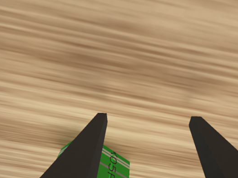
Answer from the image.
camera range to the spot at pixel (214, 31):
0.088 meters
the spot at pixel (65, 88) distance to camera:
0.126 meters
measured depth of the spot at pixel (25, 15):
0.098 meters
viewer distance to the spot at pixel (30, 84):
0.128 meters
